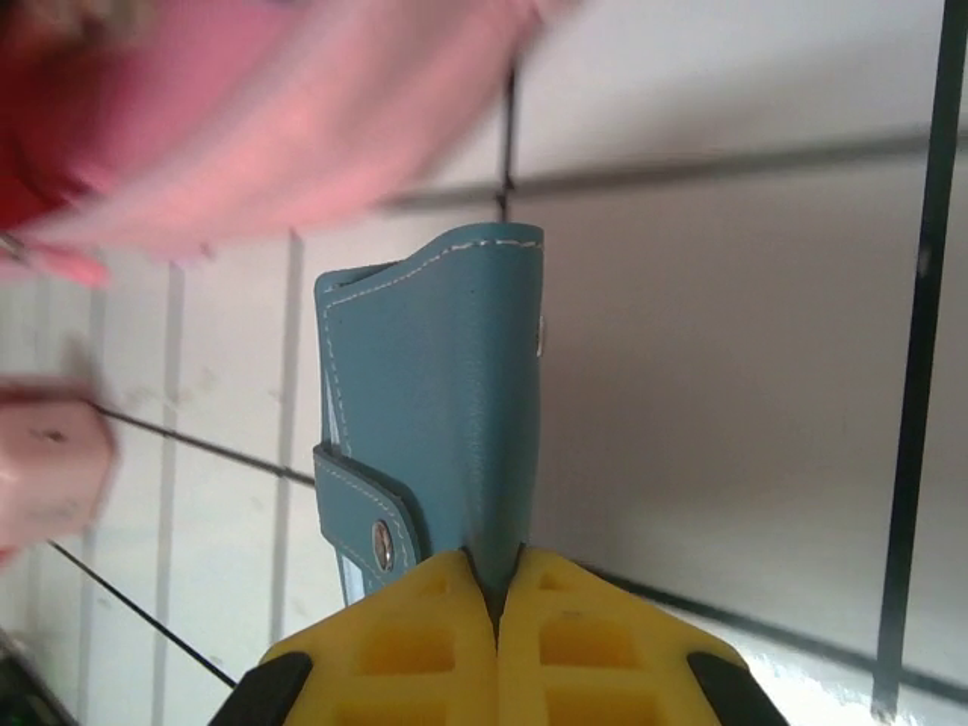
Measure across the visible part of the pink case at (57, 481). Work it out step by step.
Physical span ≈ 8.4 cm
Edge pixels: (57, 389), (57, 536)
Span in pixels = 536 - 389 = 147 px
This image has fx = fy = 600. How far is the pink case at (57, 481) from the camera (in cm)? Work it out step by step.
Depth = focal length · physical span / span in pixels = 600 · 8.4 / 147 = 34.3 cm
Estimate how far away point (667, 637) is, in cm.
6.5
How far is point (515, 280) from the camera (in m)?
0.08
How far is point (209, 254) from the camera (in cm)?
26.8
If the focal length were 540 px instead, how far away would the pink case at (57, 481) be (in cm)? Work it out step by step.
Depth = focal length · physical span / span in pixels = 540 · 8.4 / 147 = 30.9 cm
